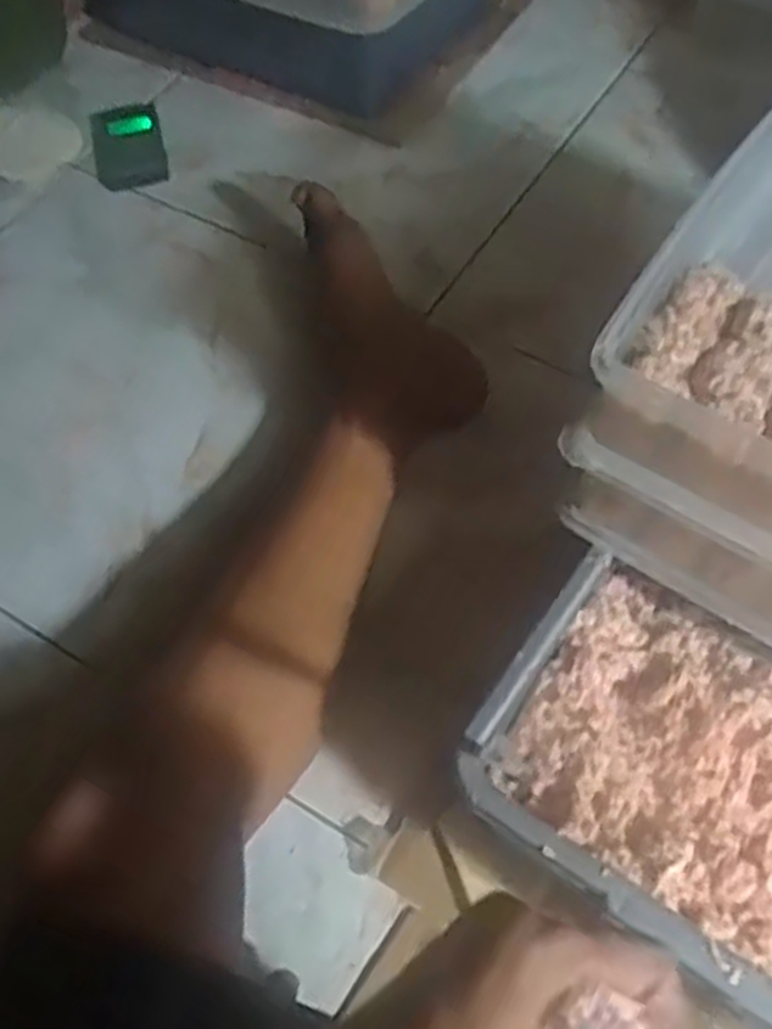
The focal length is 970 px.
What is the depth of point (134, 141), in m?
0.95
